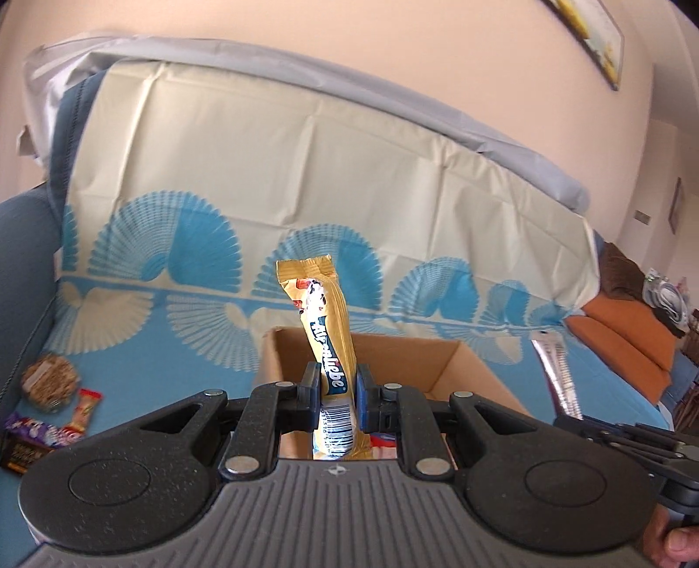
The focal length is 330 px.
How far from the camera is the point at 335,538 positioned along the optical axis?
0.042 meters

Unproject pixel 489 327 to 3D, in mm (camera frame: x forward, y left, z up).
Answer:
(841, -421, -99)

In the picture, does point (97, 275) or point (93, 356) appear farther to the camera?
point (97, 275)

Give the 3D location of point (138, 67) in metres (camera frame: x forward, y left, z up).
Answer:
(0.383, 0.353, 0.394)

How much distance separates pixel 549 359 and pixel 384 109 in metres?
0.578

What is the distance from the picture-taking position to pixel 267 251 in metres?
0.563

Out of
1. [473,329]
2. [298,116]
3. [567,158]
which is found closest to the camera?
[298,116]

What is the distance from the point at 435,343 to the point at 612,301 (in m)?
1.140

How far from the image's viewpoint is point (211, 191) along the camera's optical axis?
1.630ft

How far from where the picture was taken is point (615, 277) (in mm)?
1004

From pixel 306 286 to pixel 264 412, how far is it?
70 mm

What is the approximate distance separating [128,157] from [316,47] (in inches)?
19.09

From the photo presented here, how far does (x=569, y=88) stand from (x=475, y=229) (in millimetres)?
891

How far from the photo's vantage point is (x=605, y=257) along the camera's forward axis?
3.572 feet

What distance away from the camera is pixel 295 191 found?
55.8 centimetres

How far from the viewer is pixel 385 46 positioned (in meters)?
0.637

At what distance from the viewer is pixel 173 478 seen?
0.052 metres

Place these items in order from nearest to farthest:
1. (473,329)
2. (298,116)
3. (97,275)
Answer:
1. (97,275)
2. (298,116)
3. (473,329)

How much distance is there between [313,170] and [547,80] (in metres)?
1.025

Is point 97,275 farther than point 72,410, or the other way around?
point 97,275

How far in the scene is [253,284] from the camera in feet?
1.856

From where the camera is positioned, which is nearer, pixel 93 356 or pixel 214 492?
pixel 214 492

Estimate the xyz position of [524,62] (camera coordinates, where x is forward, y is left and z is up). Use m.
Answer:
(0.766, -0.634, 0.789)
